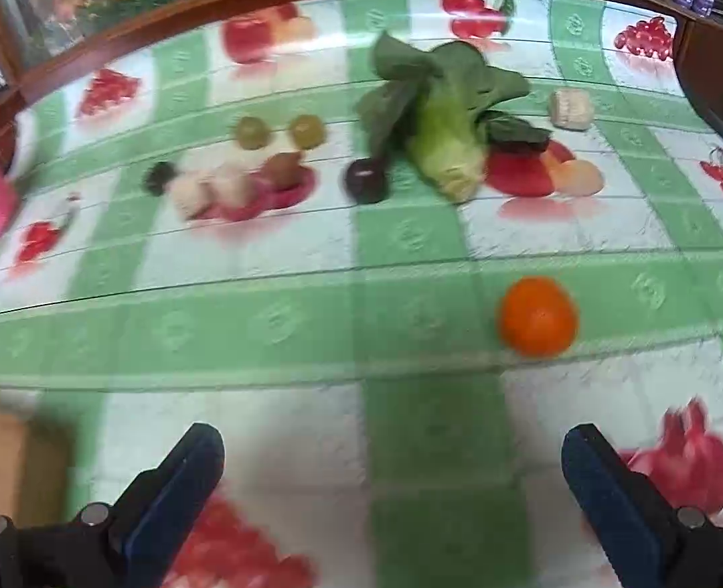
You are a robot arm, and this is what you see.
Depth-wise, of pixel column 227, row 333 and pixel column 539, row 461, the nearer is pixel column 539, row 461.
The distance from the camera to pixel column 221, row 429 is 165 mm.
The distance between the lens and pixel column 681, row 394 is 148 mm.
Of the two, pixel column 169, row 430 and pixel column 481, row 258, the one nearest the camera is pixel column 169, row 430.
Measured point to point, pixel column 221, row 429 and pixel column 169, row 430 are 27 mm apart.
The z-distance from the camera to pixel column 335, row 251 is 215 mm.
